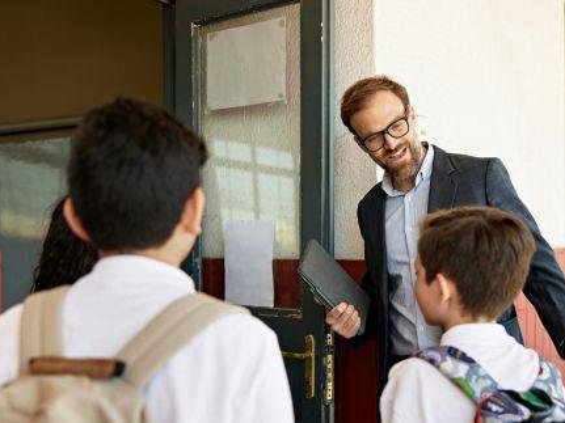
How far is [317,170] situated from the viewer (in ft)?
8.54

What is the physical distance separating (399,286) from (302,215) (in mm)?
527

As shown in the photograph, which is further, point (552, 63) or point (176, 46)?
point (552, 63)

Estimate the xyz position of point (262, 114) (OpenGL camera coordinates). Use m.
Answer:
(-0.07, 0.35, -2.85)

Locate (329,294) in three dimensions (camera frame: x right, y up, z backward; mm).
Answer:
(133, -232, -2194)

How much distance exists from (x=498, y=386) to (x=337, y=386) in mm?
1339

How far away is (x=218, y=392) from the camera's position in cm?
101

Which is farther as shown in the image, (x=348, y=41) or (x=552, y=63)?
(x=552, y=63)

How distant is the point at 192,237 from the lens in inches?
44.7

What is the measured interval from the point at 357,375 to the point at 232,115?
1048 mm

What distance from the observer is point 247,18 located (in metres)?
2.85

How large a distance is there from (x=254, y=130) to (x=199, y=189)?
5.83ft

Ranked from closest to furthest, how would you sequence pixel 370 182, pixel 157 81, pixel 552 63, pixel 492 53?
1. pixel 370 182
2. pixel 492 53
3. pixel 552 63
4. pixel 157 81

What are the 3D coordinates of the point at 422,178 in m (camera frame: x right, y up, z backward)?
(0.41, 0.10, -2.25)

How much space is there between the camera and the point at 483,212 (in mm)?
1554

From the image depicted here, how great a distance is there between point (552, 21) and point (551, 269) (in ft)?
7.14

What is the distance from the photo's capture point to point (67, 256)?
1927mm

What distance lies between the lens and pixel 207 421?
3.31ft

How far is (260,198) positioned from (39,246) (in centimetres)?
244

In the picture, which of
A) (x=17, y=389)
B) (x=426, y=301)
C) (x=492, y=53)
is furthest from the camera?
(x=492, y=53)

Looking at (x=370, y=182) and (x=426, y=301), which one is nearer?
(x=426, y=301)

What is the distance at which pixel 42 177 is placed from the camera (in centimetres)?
503

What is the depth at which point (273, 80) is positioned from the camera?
9.16ft
